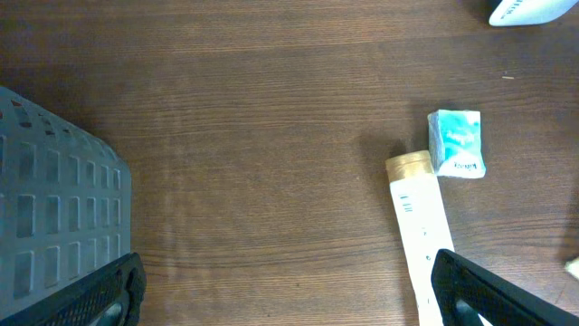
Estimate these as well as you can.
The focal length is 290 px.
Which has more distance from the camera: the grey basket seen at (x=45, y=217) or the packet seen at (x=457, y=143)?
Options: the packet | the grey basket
the packet
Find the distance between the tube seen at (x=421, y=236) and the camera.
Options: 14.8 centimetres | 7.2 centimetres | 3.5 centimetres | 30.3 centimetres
30.3 centimetres
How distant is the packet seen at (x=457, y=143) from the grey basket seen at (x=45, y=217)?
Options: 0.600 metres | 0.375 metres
0.375 metres
